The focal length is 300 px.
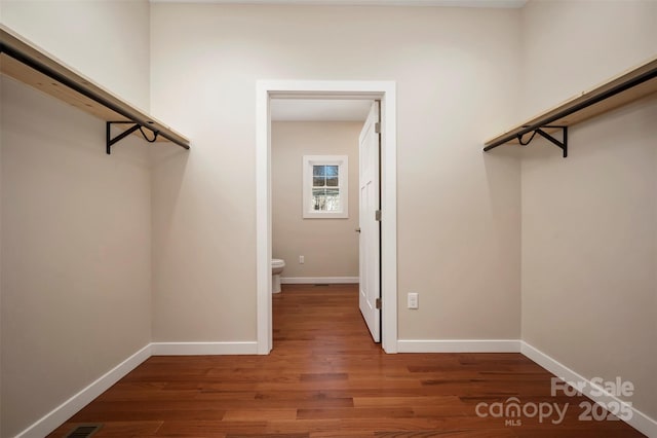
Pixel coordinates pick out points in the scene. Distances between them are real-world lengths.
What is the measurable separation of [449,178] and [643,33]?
3.61 feet

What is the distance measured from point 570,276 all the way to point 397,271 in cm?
98

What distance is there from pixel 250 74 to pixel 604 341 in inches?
102

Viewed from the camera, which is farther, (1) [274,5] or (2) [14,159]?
(1) [274,5]

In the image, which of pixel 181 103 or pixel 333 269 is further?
pixel 333 269

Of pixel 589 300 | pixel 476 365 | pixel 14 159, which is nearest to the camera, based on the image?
pixel 14 159

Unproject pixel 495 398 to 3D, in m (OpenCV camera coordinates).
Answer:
(0.88, 0.94, 1.56)

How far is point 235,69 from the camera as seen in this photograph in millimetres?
2088

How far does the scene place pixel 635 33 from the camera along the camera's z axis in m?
1.36

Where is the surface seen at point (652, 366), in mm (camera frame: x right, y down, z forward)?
(1399, 636, 1284)

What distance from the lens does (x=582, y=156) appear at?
5.27 ft

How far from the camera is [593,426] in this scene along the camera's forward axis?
1.36m

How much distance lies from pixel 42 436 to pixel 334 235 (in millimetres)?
3575

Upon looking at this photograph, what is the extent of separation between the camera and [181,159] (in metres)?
2.08

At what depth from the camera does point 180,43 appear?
208 centimetres

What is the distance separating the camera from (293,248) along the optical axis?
14.8ft

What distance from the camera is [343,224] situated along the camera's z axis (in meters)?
4.54

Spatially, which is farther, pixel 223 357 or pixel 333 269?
pixel 333 269

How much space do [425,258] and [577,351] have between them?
947 millimetres

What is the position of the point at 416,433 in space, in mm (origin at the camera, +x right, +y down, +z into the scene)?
(386, 941, 1307)

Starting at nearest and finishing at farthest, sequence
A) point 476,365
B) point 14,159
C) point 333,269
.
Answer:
point 14,159
point 476,365
point 333,269

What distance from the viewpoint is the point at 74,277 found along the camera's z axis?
143 cm

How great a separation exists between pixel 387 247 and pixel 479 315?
2.67 feet
